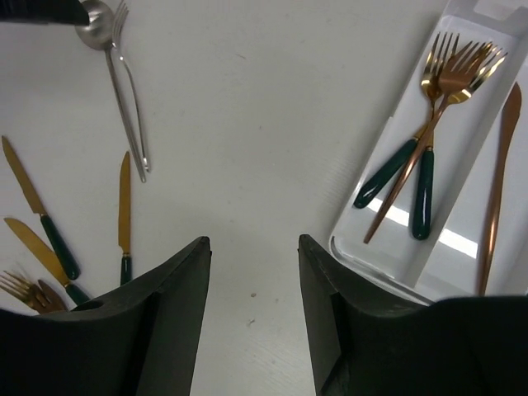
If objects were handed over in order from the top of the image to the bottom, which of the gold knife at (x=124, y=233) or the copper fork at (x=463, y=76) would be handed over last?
the gold knife

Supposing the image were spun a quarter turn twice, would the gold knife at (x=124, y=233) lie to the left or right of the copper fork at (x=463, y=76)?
right

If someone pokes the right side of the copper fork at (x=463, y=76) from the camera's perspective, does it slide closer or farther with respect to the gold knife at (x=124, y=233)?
closer

